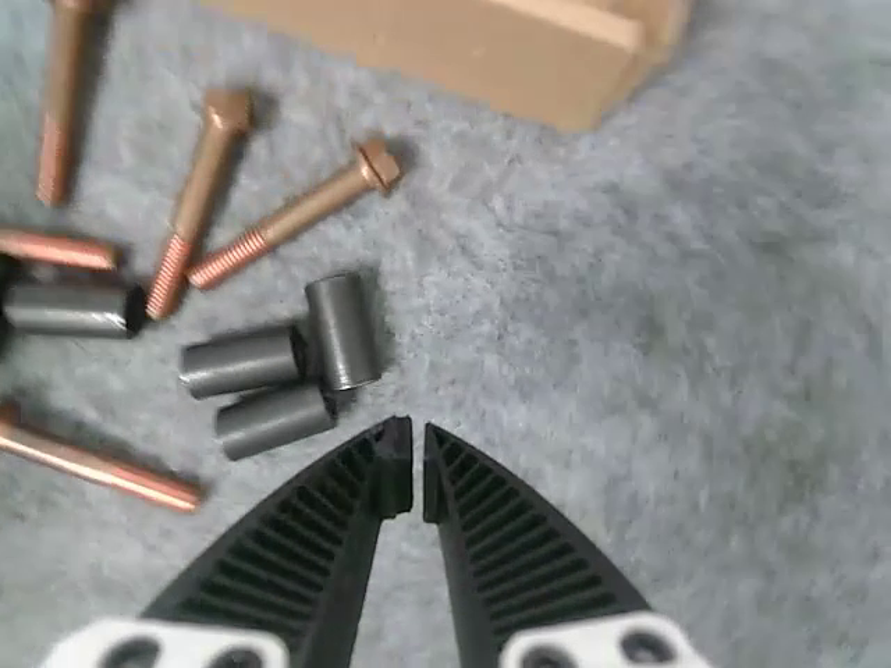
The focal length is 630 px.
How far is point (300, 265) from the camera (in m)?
0.206
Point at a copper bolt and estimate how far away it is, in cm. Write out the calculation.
Position in the image: (376, 167)
Edge pixels: (211, 287), (390, 155)
Apparent size = sqrt((390 - 211)**2 + (287 - 155)**2) = 222 px
Physical size ~ 7.1 cm
Depth = focal length * physical size / apparent size = 630 * 7.1 / 222 = 20.1 cm
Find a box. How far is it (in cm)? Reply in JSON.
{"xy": [554, 63], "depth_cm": 15.9}
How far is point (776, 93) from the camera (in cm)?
21.2
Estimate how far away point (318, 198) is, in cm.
19.6
